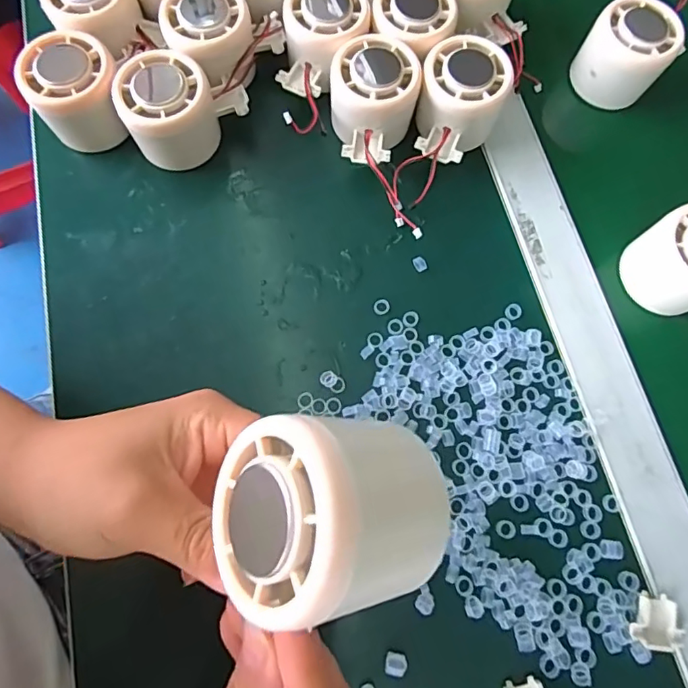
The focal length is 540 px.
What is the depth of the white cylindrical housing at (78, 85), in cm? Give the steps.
Opposite edges: (77, 33), (77, 152)
Physical size ≈ 7.6 cm
Size in pixels = 152 - 33 = 119 px
Depth = focal length * physical size / size in pixels = 540 * 7.6 / 119 = 34.5 cm
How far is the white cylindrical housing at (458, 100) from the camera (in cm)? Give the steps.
Opposite edges: (464, 33), (464, 152)
Physical size ≈ 7.8 cm
Size in pixels = 152 - 33 = 119 px
Depth = focal length * physical size / size in pixels = 540 * 7.8 / 119 = 35.4 cm
